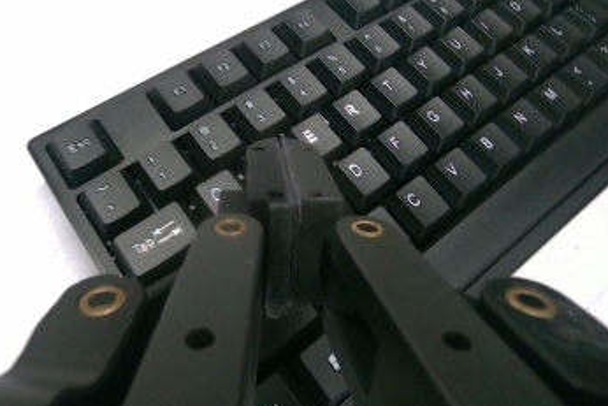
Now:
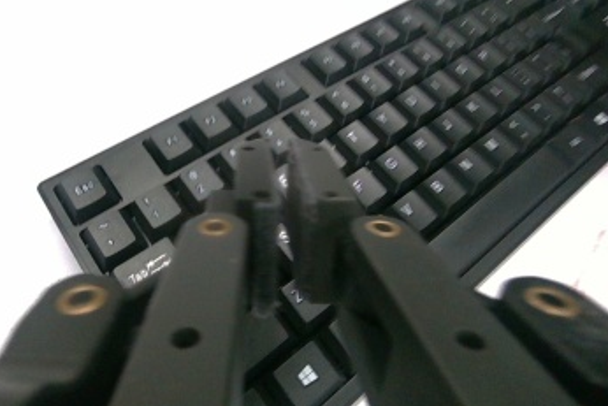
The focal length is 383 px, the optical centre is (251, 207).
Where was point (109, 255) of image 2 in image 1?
[110, 222]
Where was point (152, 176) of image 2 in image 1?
[157, 132]
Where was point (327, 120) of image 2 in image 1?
[359, 67]
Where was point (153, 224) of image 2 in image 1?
[160, 186]
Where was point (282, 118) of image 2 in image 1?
[305, 65]
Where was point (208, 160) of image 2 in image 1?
[221, 113]
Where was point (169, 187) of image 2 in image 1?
[177, 144]
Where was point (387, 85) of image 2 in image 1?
[428, 25]
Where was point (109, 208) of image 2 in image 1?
[109, 168]
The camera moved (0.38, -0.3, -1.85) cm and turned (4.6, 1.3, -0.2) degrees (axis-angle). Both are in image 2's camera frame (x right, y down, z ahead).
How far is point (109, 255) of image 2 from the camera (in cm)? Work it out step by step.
In image 1: (110, 222)
Lens distortion: small
With the camera's turn undone = (110, 222) rotated by (-4.6, -1.3, 0.2) degrees = (99, 253)
Shift in x = 99 - 109 = -10 px
Pixels from centre = 99 - 251 = -152 px
Depth = (focal length * move right - pixels from centre * move ahead) / shift = (383 * 0.38 - (-152) * (-1.85)) / (-10) = (145.54 - 281.2) / (-10) = -135.66 / (-10) = 13.6 cm
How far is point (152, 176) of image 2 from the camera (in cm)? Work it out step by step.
In image 1: (157, 132)
Lens distortion: small
With the camera's turn undone = (157, 132) rotated by (-4.6, -1.3, 0.2) degrees = (149, 163)
Shift in y = 163 - 176 = -13 px
Pixels from centre = 163 - 207 = -44 px
Depth = (focal length * move down - pixels from centre * move ahead) / shift = (383 * (-0.3) - (-44) * (-1.85)) / (-13) = (-114.9 - 81.4) / (-13) = -196.3 / (-13) = 15.1 cm
